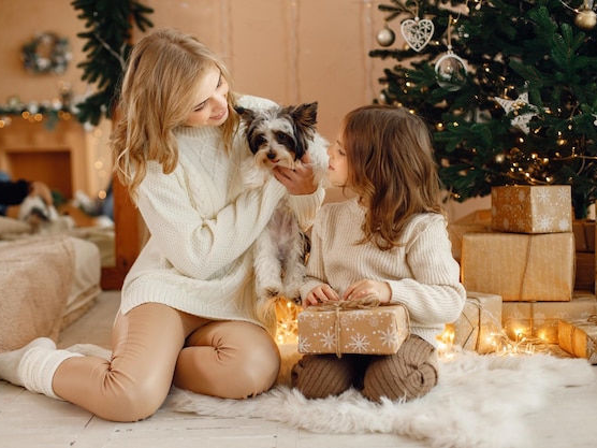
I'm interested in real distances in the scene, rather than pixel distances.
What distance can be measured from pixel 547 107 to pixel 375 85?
1.42m

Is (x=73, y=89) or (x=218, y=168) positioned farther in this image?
(x=73, y=89)

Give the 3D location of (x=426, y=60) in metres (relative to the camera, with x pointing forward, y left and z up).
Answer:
(2.77, -0.55, 0.70)

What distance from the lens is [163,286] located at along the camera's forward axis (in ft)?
6.49

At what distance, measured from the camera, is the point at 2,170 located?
5466 mm

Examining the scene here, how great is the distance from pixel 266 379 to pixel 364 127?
790 mm

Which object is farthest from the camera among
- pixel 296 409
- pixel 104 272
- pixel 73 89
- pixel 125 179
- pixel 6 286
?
pixel 73 89

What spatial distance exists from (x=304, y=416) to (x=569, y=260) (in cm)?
128

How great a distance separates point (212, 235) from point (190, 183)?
0.19 metres

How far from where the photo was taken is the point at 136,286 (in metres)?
1.99

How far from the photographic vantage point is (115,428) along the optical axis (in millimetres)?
1713

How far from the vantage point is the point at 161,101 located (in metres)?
1.93

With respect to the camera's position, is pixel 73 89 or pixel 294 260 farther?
pixel 73 89

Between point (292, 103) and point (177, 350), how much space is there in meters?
2.13

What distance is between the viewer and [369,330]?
5.53 ft

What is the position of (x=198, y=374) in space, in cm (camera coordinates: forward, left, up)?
(188, 30, -44)

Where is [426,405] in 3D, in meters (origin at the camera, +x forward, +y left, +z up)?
(1.73, -0.35, -0.49)

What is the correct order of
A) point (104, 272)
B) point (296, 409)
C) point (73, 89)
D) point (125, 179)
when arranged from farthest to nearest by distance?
point (73, 89) > point (104, 272) > point (125, 179) > point (296, 409)

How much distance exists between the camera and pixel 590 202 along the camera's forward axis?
2.81 meters

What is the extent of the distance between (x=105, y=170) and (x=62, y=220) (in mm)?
1533

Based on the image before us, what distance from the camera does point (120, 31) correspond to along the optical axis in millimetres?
3451

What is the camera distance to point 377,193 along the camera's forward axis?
6.13 ft
